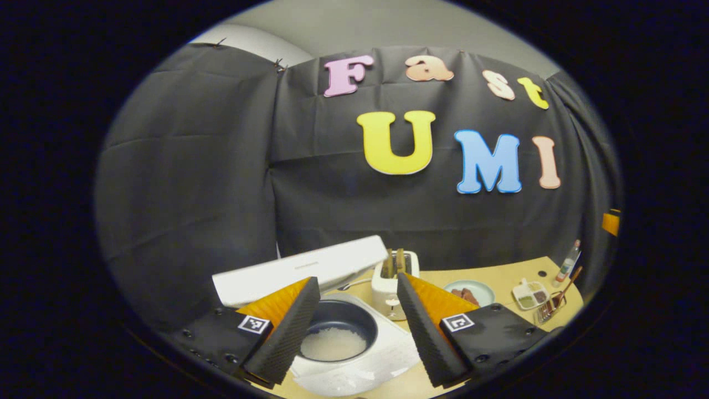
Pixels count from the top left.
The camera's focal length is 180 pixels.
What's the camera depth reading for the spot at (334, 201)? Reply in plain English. Somewhere near 867 millimeters.
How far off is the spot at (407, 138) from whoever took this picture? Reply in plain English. The depth is 743 millimeters.
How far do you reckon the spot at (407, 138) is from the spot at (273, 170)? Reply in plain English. It comes to 747 millimeters.
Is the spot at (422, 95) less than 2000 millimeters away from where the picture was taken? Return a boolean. True
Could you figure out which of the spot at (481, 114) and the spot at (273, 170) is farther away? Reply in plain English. I'd go with the spot at (273, 170).
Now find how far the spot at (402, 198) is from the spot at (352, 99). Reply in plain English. It's about 632 millimeters.
